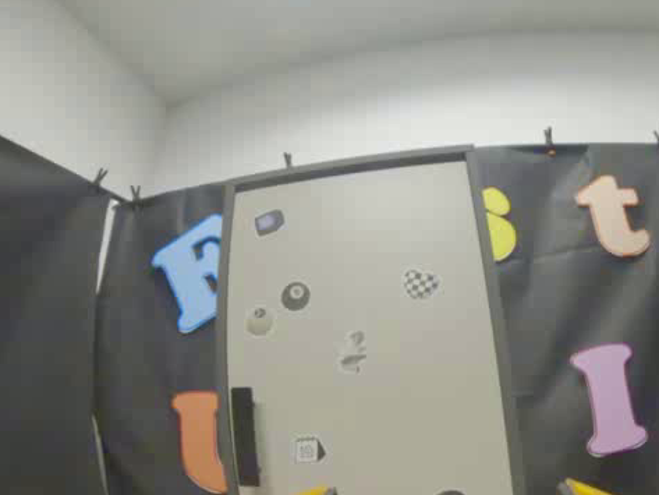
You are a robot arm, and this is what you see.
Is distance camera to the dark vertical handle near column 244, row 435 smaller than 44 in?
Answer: yes
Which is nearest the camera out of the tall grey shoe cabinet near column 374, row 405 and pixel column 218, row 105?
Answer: tall grey shoe cabinet near column 374, row 405
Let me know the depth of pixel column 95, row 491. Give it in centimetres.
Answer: 107.6
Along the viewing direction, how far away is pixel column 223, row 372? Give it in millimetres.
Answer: 617
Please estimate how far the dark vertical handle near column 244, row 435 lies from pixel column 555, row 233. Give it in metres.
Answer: 1.094
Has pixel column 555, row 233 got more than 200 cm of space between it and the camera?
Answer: no
